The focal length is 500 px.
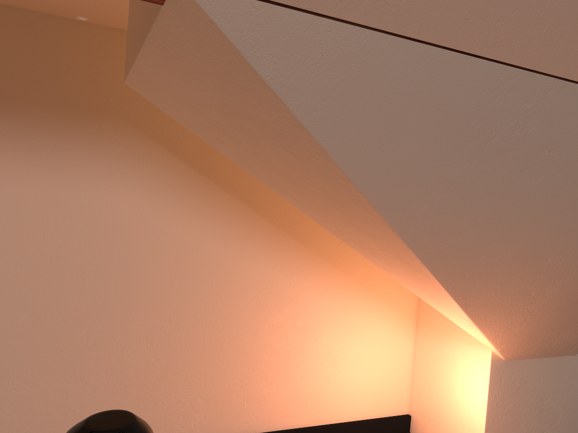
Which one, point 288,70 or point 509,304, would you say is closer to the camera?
point 288,70

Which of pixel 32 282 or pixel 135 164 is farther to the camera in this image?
pixel 135 164

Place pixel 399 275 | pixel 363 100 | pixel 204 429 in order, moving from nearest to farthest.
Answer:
pixel 363 100
pixel 399 275
pixel 204 429

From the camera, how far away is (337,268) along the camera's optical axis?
2594 millimetres

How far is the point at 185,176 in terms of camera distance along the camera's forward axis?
88.3 inches

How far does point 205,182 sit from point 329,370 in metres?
1.18

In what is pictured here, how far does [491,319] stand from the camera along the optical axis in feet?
6.76

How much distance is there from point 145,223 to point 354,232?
96 cm

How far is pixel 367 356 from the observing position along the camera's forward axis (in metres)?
2.72

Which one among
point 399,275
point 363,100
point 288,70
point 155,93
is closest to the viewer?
point 288,70

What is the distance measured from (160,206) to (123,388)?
821 mm

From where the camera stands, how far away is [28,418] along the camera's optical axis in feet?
6.74

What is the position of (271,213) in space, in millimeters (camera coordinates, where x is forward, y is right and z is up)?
(2420, -86, 112)

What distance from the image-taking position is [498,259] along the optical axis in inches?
69.3

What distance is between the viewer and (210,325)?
91.9 inches

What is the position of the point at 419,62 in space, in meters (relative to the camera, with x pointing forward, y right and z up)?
(1.14, 0.30, 0.39)

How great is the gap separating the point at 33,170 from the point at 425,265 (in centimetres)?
155

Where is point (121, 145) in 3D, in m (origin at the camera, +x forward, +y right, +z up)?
(2.12, -0.71, 0.39)

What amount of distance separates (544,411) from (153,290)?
2031 millimetres

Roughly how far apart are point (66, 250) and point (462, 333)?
189cm

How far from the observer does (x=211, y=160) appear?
2289mm

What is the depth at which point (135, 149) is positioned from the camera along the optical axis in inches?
84.5
